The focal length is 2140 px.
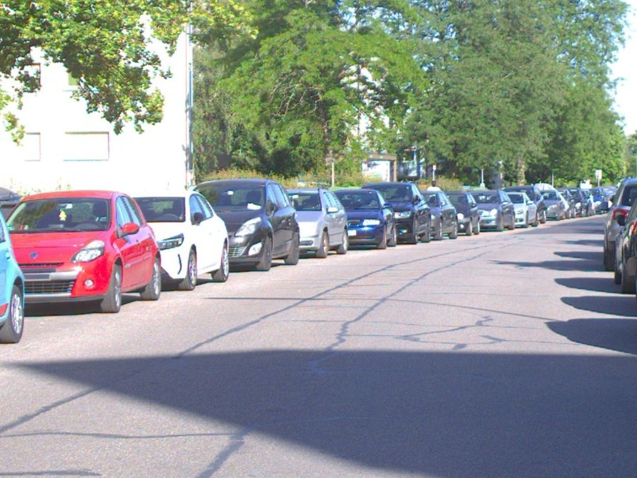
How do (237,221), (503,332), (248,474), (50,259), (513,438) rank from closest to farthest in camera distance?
(248,474)
(513,438)
(503,332)
(50,259)
(237,221)

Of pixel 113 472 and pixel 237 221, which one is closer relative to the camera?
pixel 113 472

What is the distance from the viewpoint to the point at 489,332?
21990mm

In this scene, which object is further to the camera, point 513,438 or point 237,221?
point 237,221

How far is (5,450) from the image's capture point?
12.7 m

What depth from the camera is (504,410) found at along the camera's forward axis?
14.6 metres

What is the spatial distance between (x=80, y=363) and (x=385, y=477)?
316 inches

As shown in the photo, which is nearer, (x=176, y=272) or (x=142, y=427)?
(x=142, y=427)

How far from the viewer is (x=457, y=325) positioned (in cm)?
2331

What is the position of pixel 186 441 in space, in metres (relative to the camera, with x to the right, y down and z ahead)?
(-0.80, 1.21, 12.91)

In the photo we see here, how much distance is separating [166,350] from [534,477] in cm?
925

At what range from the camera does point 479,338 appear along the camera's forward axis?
70.1 ft

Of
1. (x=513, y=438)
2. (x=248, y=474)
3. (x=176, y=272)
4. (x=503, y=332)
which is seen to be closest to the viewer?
(x=248, y=474)

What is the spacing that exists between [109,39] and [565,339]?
2532cm

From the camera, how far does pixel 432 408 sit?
14658mm

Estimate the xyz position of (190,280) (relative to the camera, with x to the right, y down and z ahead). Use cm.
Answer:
(-181, 58, 3034)

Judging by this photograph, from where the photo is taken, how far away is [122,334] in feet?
72.8

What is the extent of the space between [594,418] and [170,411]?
2.86m

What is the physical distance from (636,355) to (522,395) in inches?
164

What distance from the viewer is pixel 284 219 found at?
3739 centimetres

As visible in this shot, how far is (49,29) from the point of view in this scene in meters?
45.2

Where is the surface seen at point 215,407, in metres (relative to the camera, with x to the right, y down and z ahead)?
(-0.72, 1.16, 14.90)

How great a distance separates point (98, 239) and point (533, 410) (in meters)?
11.8
